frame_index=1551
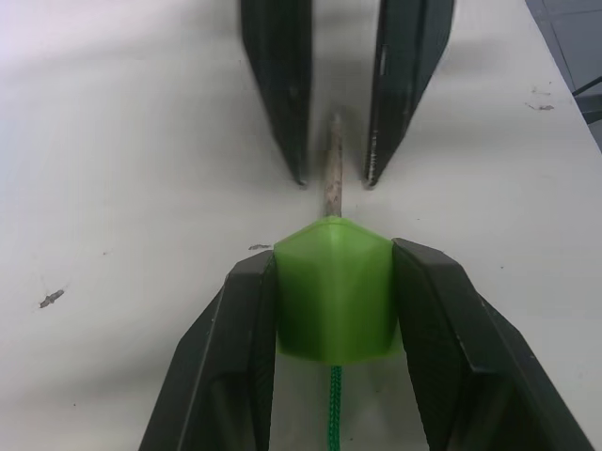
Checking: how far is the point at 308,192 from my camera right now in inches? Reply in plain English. I'd say 4.3 inches.
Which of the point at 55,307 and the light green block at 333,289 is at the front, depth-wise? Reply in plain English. Going with the light green block at 333,289.
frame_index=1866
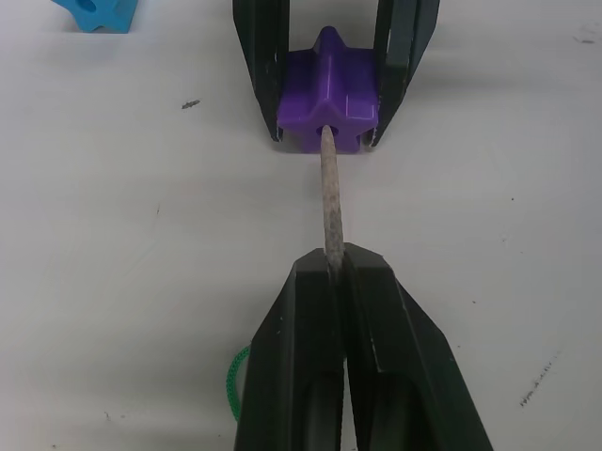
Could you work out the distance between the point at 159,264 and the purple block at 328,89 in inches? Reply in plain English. Estimated: 3.1 inches.
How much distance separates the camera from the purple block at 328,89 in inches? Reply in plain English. 4.4 inches from the camera.
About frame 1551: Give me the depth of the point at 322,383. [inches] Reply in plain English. Somewhere near 3.6 inches.
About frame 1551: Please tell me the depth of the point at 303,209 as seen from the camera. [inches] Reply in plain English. That's 4.2 inches.
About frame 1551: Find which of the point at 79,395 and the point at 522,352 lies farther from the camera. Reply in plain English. The point at 79,395 lies farther out.
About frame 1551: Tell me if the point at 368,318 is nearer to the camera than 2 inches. No.
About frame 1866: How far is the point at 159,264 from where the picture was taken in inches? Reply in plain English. About 4.9 inches from the camera.
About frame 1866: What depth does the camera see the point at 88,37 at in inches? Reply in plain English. Looks like 6.7 inches.
